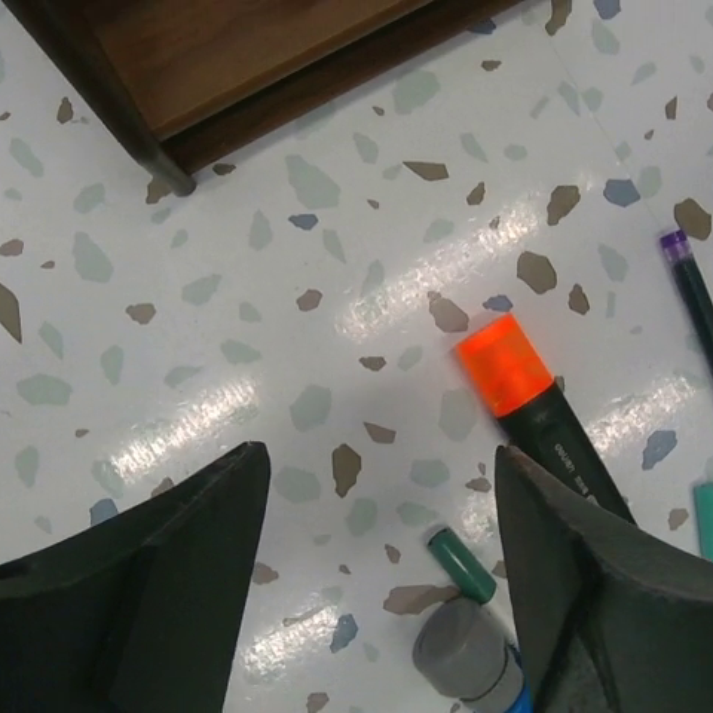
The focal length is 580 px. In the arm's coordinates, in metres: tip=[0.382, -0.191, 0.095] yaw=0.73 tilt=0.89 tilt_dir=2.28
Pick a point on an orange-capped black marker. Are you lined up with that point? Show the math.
Orange-capped black marker: at (523, 397)
Where the gripper would land if it went straight down: (382, 431)
Offset right in the picture ≈ 0.053 m
Offset up in the picture ≈ 0.014 m
Picture right, in the arm's axes = (cos(yaw), sin(yaw)) = (cos(0.73), sin(0.73)) = (0.745, 0.667)
Picture up, in the arm's axes = (-sin(yaw), cos(yaw)) = (-0.667, 0.745)
Move = offset right × picture right + offset up × picture up = 0.053 × (0.745, 0.667) + 0.014 × (-0.667, 0.745) = (0.030, 0.046) m
New position = tip + move = (0.382, -0.191) + (0.030, 0.046) = (0.412, -0.145) m
Length of the move = √(0.030² + 0.046²) = 0.055 m
Lined up (within 0.02 m)? 0.055 ≥ 0.02, so no
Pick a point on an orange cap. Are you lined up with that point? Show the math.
Orange cap: at (507, 370)
Where the gripper would land if it went straight down: (382, 431)
Offset right in the picture ≈ 0.047 m
Offset up in the picture ≈ 0.024 m
Picture right, in the arm's axes = (cos(yaw), sin(yaw)) = (cos(0.73), sin(0.73)) = (0.745, 0.667)
Picture up, in the arm's axes = (-sin(yaw), cos(yaw)) = (-0.667, 0.745)
Move = offset right × picture right + offset up × picture up = 0.047 × (0.745, 0.667) + 0.024 × (-0.667, 0.745) = (0.019, 0.049) m
New position = tip + move = (0.382, -0.191) + (0.019, 0.049) = (0.401, -0.142) m
Length of the move = √(0.019² + 0.049²) = 0.053 m
Lined up (within 0.02 m)? 0.053 ≥ 0.02, so no
